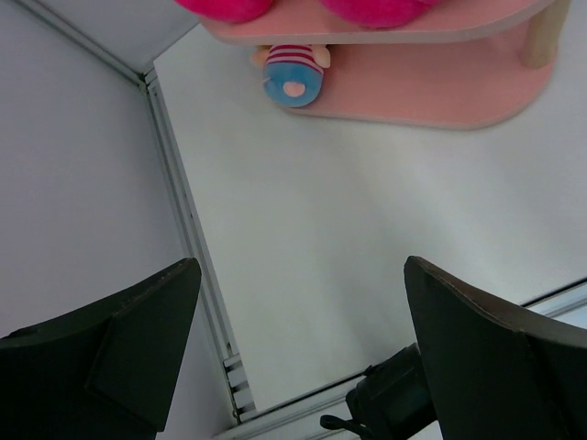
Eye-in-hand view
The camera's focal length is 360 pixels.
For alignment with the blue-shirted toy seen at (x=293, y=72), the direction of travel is left.
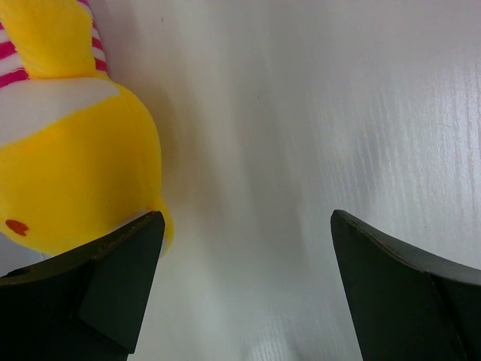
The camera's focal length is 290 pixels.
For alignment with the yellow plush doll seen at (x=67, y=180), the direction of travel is left.
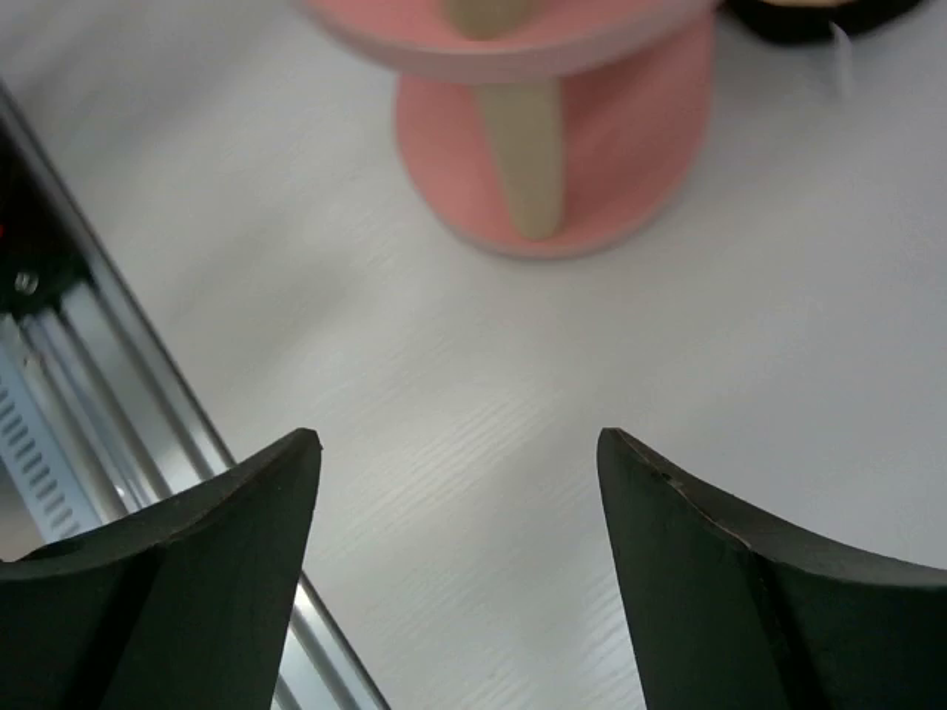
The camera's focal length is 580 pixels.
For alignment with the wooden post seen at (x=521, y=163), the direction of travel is right.
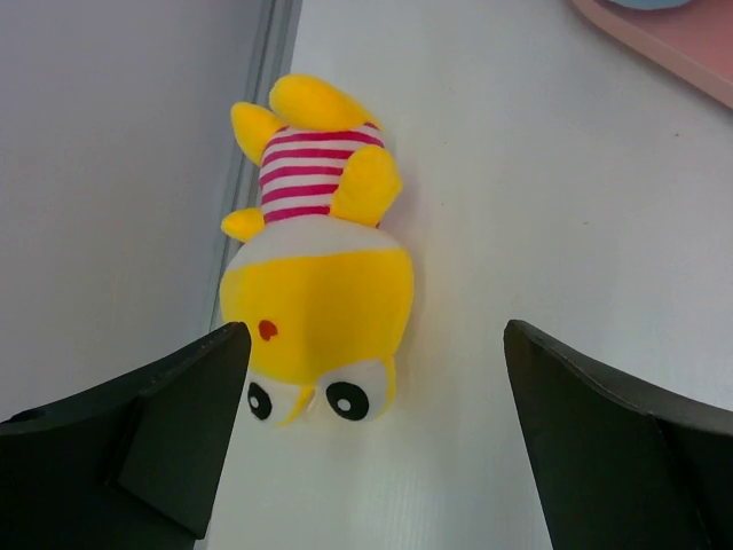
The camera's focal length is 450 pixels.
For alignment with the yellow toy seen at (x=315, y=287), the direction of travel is left.
